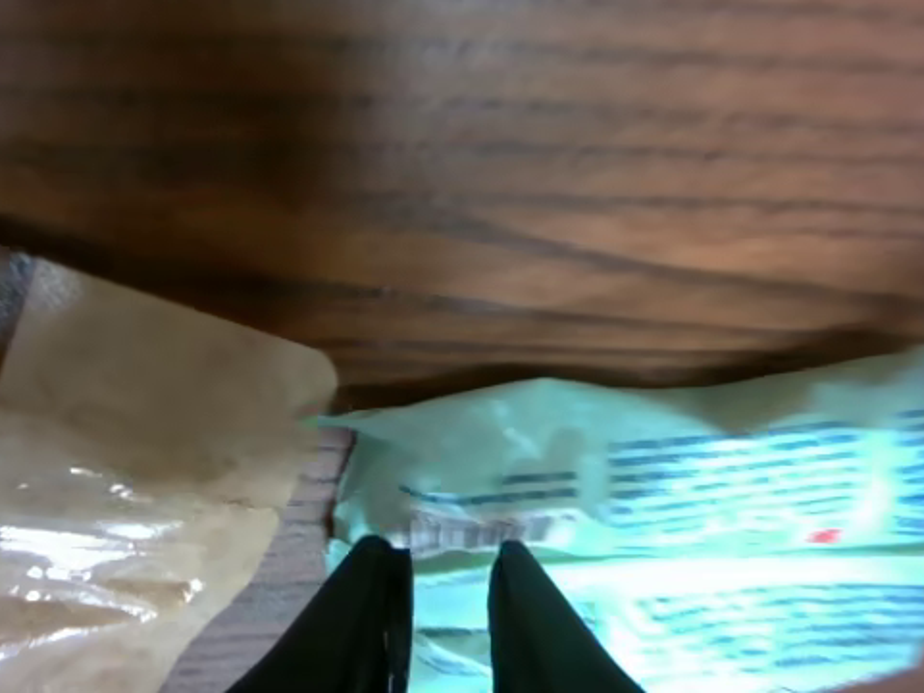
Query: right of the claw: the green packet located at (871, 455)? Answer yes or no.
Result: yes
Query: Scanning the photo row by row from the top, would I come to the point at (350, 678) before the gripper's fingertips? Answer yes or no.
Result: no
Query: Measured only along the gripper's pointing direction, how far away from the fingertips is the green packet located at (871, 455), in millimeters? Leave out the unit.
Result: 14
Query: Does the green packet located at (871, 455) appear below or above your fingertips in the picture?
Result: above
